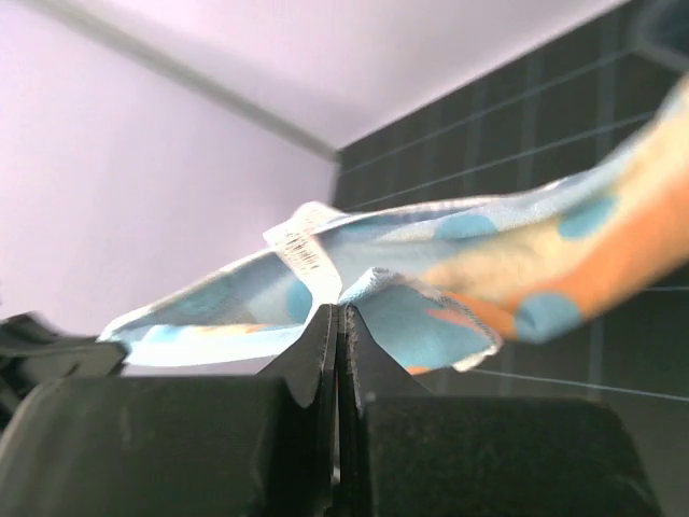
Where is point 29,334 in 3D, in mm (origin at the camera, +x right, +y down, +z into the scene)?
(-243, 59, 320)

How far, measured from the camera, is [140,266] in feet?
2.779

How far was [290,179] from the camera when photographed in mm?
1060

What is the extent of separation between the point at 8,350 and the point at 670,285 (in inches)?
23.60

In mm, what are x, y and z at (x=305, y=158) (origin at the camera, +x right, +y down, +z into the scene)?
(-106, -256, 1088)

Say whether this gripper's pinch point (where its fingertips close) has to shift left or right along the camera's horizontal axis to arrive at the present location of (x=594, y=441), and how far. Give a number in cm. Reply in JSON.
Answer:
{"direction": "right", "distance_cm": 2.1}

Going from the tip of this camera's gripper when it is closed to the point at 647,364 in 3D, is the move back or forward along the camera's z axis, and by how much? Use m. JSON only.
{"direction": "forward", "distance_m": 0.281}

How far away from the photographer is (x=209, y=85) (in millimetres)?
952

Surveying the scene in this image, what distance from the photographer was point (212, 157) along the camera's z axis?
0.948 meters

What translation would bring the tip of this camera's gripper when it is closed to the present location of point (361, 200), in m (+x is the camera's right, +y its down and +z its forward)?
(0.037, -0.150, 0.824)

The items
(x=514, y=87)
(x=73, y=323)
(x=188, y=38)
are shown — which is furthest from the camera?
(x=188, y=38)

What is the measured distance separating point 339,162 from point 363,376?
107.7 centimetres

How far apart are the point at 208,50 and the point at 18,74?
1.131 feet

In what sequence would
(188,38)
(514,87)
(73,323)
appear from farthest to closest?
1. (188,38)
2. (73,323)
3. (514,87)

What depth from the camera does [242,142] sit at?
99.1 cm

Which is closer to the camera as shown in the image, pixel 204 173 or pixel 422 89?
pixel 422 89

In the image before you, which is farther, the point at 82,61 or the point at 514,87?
the point at 82,61

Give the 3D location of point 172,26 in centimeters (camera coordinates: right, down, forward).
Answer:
(-34.9, -46.5, 83.9)

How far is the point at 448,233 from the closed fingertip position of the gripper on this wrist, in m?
0.070

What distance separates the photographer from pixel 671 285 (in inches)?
17.11

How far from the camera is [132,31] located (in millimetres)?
874

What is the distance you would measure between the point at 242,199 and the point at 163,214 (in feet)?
0.598

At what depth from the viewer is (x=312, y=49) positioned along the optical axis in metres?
0.815

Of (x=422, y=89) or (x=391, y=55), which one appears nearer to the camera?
(x=391, y=55)

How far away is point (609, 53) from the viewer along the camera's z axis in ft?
1.880

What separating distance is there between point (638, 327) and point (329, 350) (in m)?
0.473

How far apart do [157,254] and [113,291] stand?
0.109 meters
